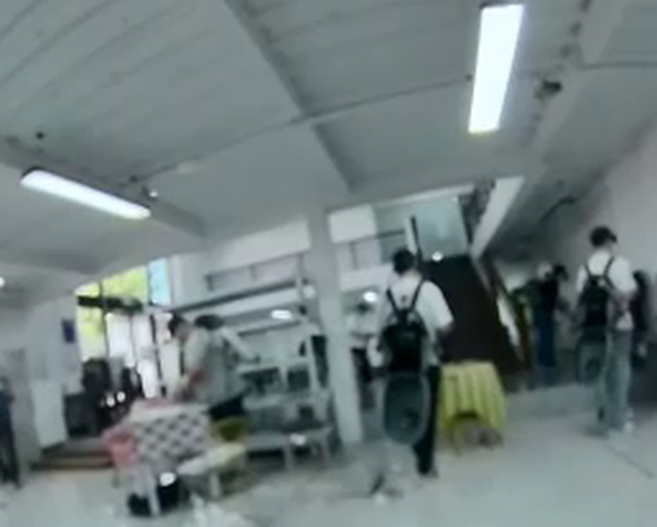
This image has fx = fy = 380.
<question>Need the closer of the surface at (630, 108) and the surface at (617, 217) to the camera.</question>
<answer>the surface at (630, 108)</answer>
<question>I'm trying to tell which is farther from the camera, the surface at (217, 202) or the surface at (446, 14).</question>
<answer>the surface at (217, 202)</answer>
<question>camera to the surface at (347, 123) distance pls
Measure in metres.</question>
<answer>3.23 meters</answer>
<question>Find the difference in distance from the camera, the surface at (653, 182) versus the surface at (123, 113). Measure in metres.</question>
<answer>0.60 meters</answer>
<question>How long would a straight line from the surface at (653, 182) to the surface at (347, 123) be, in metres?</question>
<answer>3.01 meters</answer>
